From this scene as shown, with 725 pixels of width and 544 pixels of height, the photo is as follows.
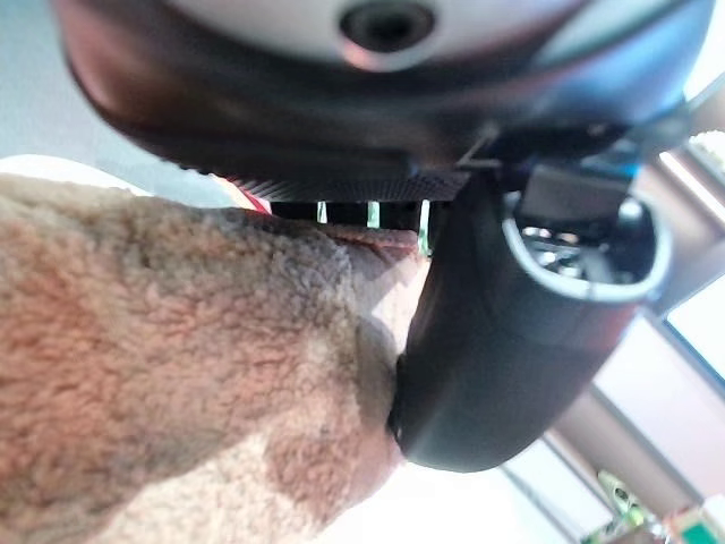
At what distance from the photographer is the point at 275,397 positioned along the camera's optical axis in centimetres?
7.1

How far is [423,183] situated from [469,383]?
43 millimetres

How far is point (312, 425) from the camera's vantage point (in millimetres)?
77

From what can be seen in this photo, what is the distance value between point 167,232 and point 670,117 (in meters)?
0.084

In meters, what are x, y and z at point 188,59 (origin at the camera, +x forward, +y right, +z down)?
(0.045, -0.025, -0.030)

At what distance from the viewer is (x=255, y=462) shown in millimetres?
69

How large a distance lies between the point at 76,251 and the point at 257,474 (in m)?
0.052

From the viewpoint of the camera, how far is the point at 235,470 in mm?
66

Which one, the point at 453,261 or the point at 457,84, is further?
the point at 453,261

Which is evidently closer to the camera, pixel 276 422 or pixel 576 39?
pixel 576 39

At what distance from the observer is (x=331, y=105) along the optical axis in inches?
2.01

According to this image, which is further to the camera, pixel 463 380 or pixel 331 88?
pixel 463 380

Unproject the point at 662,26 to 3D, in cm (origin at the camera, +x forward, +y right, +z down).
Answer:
(3.8, 3.2, -2.9)

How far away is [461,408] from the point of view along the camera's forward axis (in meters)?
0.075

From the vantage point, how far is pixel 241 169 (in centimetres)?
6.3

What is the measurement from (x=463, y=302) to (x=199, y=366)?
0.051m

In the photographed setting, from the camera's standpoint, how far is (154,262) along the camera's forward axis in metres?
0.060
